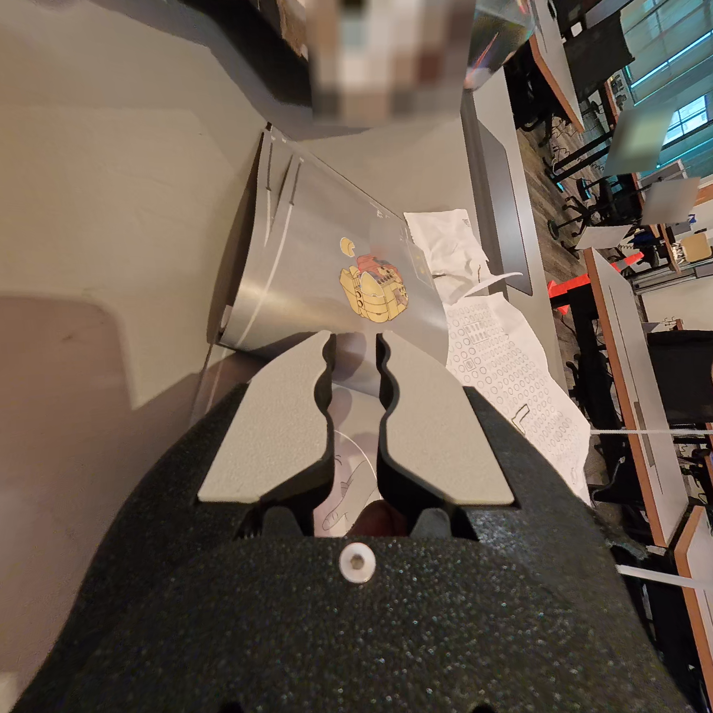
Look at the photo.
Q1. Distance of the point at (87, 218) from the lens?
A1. 5.0 inches

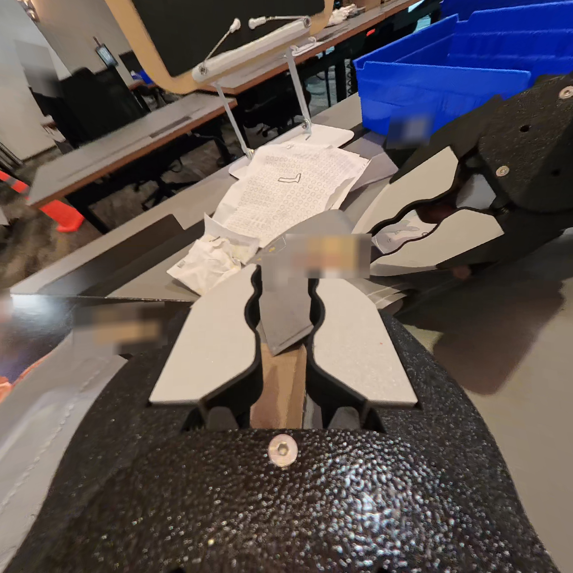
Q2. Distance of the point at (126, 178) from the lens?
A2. 55.2 inches

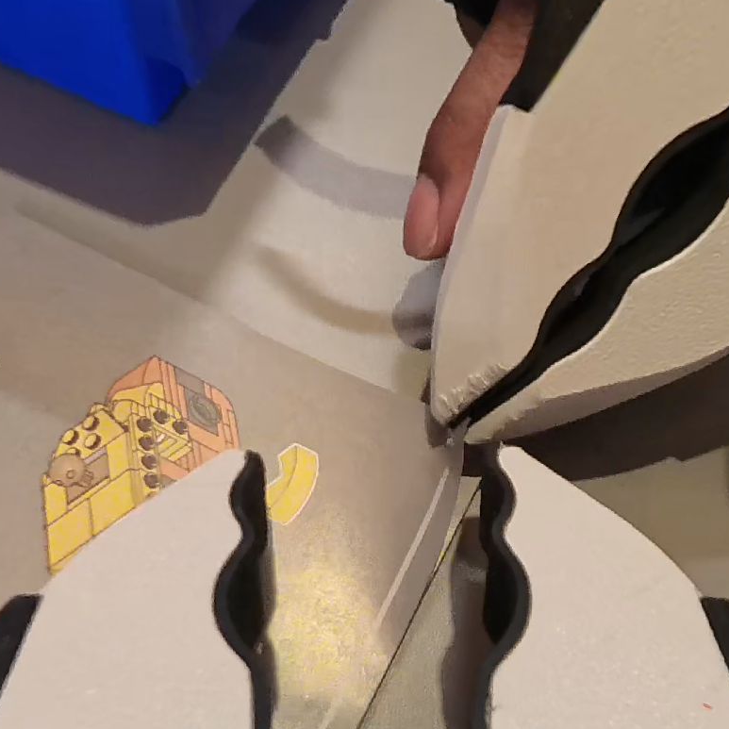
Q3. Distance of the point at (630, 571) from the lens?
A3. 3.6 inches

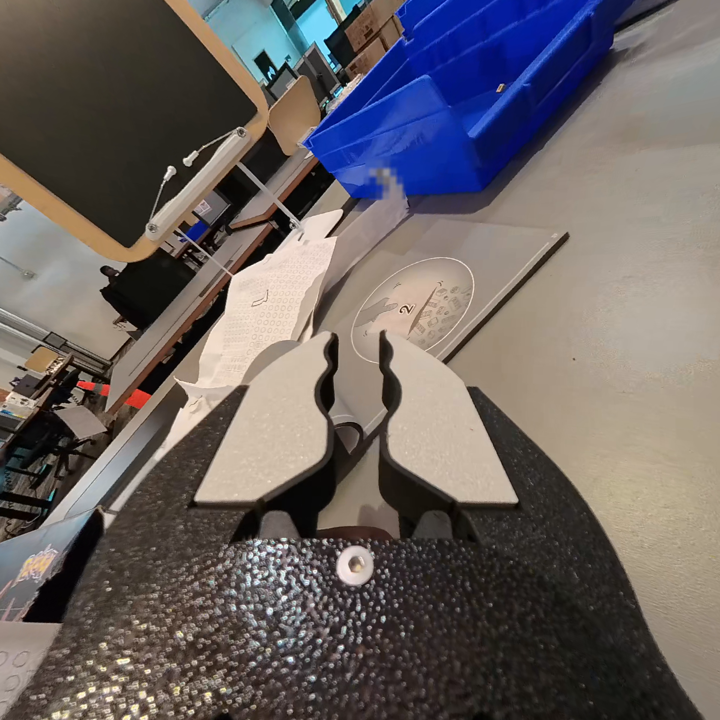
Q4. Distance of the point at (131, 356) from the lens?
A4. 66.7 inches

